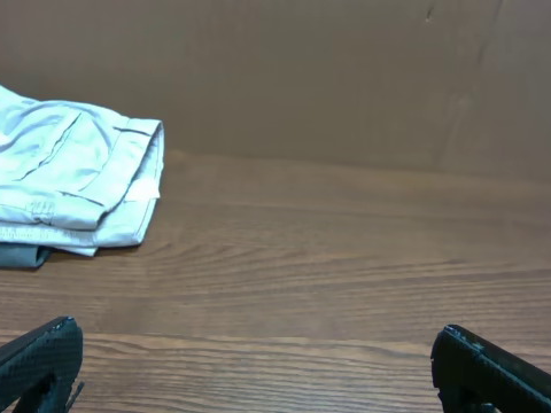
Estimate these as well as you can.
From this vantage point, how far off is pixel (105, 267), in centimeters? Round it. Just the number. 35
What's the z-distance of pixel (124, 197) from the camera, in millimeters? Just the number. 396
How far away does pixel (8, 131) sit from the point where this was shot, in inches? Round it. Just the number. 17
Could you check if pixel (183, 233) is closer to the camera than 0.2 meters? no
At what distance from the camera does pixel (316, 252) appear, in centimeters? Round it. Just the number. 41
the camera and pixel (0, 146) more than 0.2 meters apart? yes
